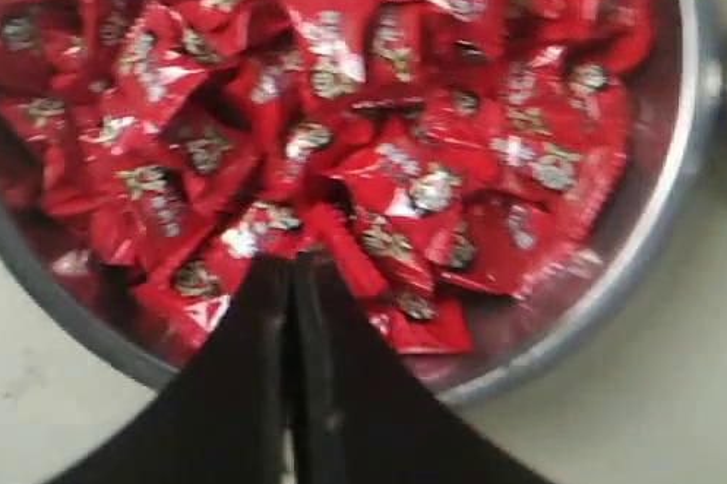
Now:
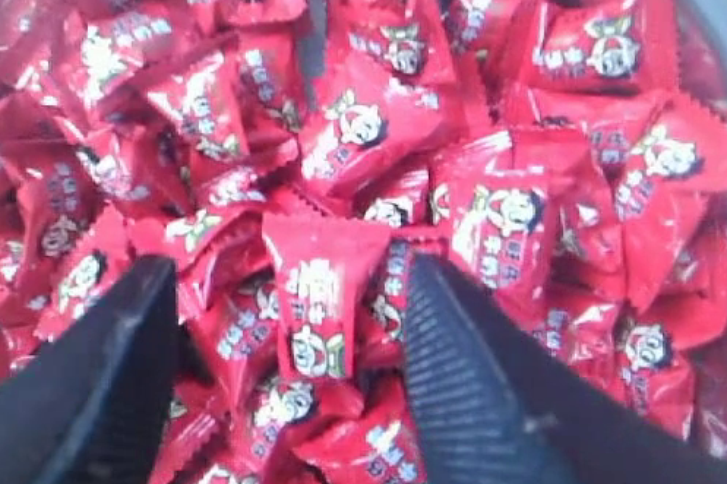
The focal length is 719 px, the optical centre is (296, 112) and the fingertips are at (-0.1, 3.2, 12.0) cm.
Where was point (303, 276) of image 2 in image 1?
[315, 24]
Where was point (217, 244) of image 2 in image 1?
[246, 5]
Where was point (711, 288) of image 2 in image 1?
[632, 23]
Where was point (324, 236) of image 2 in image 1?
out of view
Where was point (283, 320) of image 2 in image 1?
[303, 66]
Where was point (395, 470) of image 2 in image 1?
[400, 167]
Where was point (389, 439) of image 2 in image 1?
[395, 147]
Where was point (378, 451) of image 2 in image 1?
[386, 156]
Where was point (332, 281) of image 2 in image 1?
[340, 25]
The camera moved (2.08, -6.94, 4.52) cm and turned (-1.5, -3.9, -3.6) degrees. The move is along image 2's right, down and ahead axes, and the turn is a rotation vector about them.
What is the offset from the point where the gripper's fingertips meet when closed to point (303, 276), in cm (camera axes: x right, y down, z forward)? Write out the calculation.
Match in image 1: (315, 24)
Lens distortion: small
Without the rotation = (315, 24) rotated by (1.5, 3.9, 3.6) degrees = (370, 7)
Shift in y = 7 - 276 = -269 px
Pixels from centre = 7 - 112 = -105 px
Depth = (focal length · move down - pixels from centre · move ahead) / shift = (719 · (-6.94) - (-105) · 4.52) / (-269) = (-4989.86 - (-474.6)) / (-269) = -4515.26 / (-269) = 16.8 cm
Right of the camera = (x - centre x) · depth / focal length = (303 - 296) · 16.8 / 719 = 0.2 cm
Down from the camera = (y - centre y) · depth / focal length = (276 - 112) · 16.8 / 719 = 3.8 cm
From the fingertips = (right, down, depth) - fingertips = (0.2, 3.8, 16.8) - (-0.1, 3.2, 12.0) = (0.3, 0.6, 4.8) cm
If I closed now, would that point be between the fingertips? no
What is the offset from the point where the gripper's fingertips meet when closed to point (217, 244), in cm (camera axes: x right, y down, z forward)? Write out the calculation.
Match in image 1: (246, 5)
Lens distortion: small
Without the rotation = (246, 5) rotated by (1.5, 3.9, 3.6) degrees = (302, -15)
Shift in y = -15 - 244 = -259 px
Pixels from centre = -15 - 112 = -127 px
Depth = (focal length · move down - pixels from centre · move ahead) / shift = (719 · (-6.94) - (-127) · 4.52) / (-259) = (-4989.86 - (-574.04)) / (-259) = -4415.82 / (-259) = 17.0 cm
Right of the camera = (x - centre x) · depth / focal length = (217 - 296) · 17.0 / 719 = -1.9 cm
Down from the camera = (y - centre y) · depth / focal length = (244 - 112) · 17.0 / 719 = 3.1 cm
From the fingertips = (right, down, depth) - fingertips = (-1.9, 3.1, 17.0) - (-0.1, 3.2, 12.0) = (-1.8, -0.1, 5.0) cm
If I closed now, would that point be between the fingertips? no
